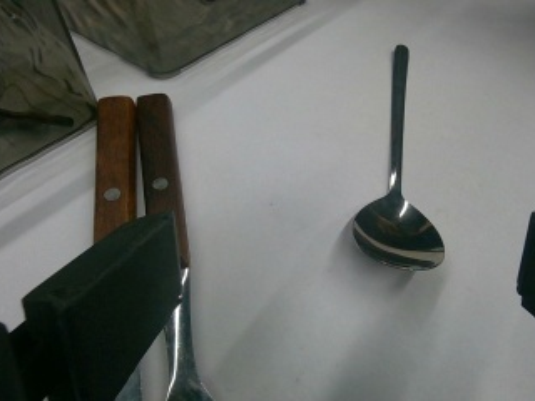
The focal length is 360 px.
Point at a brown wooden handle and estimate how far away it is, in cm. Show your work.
Location: (161, 189)
Edge pixels: (144, 183), (179, 179)
Size in the image = sqrt((179 - 144)**2 + (183 - 179)**2) = 35 px
Real size ~ 1.4 cm
Depth = focal length * real size / size in the image = 360 * 1.4 / 35 = 14.4 cm
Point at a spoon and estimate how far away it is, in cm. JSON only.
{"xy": [398, 238], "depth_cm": 14.3}
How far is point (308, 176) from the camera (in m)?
0.175
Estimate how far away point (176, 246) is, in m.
0.083
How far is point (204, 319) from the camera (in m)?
0.127
